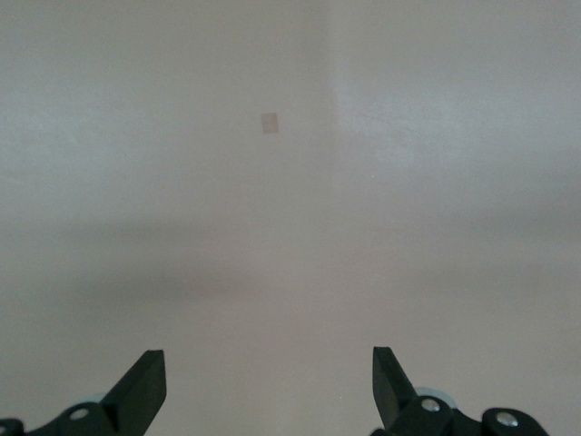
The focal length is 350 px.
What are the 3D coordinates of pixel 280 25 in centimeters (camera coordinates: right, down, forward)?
(-1.9, -28.6, 51.0)

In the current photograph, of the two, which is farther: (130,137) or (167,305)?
(167,305)

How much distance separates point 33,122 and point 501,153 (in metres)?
0.716

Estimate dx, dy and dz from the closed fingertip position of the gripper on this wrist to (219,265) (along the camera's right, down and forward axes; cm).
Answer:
(-10.8, 0.7, 39.6)

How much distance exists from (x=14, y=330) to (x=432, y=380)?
70.0 cm

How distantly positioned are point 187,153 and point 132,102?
10.7 cm

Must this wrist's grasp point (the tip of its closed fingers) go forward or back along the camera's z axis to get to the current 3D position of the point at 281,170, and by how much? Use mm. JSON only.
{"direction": "forward", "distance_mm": 377}

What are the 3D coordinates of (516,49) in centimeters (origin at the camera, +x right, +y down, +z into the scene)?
(33.9, -26.3, 53.1)

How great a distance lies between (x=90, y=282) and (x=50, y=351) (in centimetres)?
13.8

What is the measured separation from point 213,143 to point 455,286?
45.5cm

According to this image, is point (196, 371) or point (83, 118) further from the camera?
point (196, 371)

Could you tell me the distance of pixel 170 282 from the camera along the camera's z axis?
0.561m

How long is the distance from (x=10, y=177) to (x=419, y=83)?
634mm

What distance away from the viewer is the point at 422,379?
1.999ft

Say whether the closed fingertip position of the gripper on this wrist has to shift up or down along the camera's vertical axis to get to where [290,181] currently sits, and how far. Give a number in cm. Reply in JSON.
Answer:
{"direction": "up", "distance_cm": 12.5}

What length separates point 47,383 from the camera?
1.893 ft

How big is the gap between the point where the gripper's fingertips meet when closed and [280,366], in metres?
0.466

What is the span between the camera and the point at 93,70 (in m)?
0.507

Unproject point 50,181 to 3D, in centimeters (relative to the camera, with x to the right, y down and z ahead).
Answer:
(-36.8, -6.2, 52.8)

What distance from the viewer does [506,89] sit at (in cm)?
53.9

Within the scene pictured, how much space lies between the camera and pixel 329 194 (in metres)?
0.551

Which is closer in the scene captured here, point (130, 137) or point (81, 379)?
point (130, 137)

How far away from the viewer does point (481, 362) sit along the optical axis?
1.999 ft

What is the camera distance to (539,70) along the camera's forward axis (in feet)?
1.764

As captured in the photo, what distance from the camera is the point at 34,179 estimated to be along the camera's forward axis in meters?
0.526
